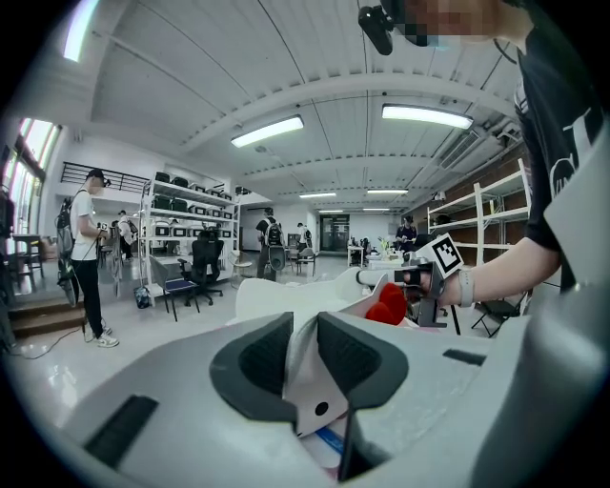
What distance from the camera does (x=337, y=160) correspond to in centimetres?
304.5

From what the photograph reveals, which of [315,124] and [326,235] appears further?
[326,235]

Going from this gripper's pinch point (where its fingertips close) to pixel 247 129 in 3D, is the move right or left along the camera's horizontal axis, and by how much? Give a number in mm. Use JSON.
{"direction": "left", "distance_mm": 1031}

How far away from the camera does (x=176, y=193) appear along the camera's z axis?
2.077 meters

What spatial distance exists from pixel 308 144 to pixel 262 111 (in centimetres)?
125.5

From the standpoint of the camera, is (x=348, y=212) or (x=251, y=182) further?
(x=348, y=212)

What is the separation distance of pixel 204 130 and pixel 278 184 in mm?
2887

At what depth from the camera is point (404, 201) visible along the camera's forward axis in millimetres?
4511

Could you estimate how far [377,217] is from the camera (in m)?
4.875

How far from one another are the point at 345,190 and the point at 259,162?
2.942 m

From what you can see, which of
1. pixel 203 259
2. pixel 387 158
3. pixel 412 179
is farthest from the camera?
pixel 412 179

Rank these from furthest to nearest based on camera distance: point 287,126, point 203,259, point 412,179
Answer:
point 412,179 > point 203,259 > point 287,126

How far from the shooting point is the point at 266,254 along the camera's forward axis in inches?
98.49

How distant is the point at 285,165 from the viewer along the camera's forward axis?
11.278ft

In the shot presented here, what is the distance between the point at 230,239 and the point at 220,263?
799 mm

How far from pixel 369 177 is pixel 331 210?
1.683 meters

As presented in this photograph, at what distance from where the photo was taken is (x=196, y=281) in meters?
1.810

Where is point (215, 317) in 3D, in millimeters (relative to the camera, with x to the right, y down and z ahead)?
(-1192, 990, 1592)

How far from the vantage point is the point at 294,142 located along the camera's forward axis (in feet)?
8.190

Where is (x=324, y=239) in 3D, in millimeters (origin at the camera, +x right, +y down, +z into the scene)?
(676, -120, 5319)

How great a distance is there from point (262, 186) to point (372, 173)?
3480 mm

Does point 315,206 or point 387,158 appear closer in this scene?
point 387,158

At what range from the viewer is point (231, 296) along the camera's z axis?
7.443ft

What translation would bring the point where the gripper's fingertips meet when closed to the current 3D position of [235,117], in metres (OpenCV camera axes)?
(-1.033, -1.879, 1.467)

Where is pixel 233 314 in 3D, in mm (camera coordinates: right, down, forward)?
(-1018, 990, 1757)

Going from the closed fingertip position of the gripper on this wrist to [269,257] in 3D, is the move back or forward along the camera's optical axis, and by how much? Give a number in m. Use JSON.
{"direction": "forward", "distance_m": 2.325}

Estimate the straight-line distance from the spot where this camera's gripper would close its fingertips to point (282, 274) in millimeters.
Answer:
3923
